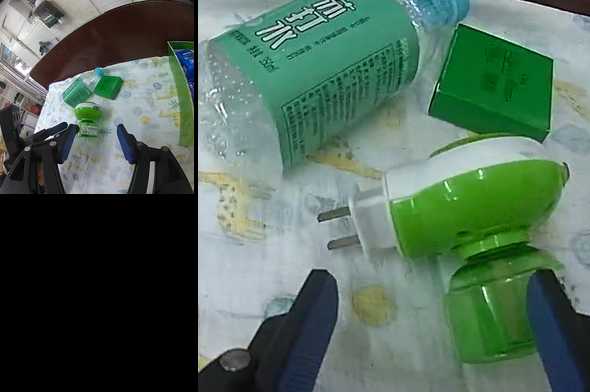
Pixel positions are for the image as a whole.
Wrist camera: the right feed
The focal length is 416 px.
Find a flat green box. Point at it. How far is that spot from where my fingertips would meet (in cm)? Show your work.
Where the fingertips would meet: at (436, 283), depth ≈ 13.1 cm
Flat green box: at (493, 84), depth ≈ 20.3 cm
Forward = object depth − fingertip depth = 20.3 − 13.1 = 7.2 cm
Right of the fingertips ≈ 2.9 cm
Down from the fingertips ≈ -8.0 cm
Straight-line distance = √(forward² + right² + down²) = √(7.2² + 2.9² + (-8.0)²) = 11.1 cm
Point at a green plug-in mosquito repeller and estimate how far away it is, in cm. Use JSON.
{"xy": [470, 206], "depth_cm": 13.1}
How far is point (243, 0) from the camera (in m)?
0.20
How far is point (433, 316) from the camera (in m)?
0.16
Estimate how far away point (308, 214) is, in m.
0.17
